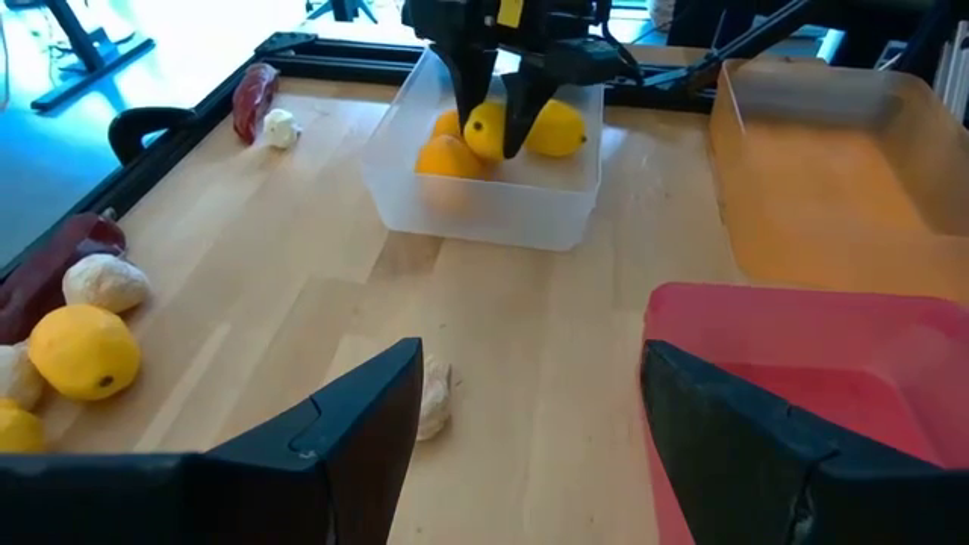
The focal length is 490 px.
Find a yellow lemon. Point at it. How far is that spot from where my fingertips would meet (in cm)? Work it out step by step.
Where the fingertips would meet: at (534, 363), depth ~ 11.0 cm
Yellow lemon: at (486, 120), depth ~ 39.5 cm
Forward = object depth - fingertip depth = 39.5 - 11.0 = 28.5 cm
Right of the fingertips ~ -1.2 cm
Down from the fingertips ~ -14.6 cm
Straight-line distance = sqrt(forward**2 + right**2 + down**2) = sqrt(28.5**2 + (-1.2)**2 + (-14.6)**2) = 32.0 cm
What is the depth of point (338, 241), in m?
0.408
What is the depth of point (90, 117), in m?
2.199
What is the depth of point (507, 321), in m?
0.352
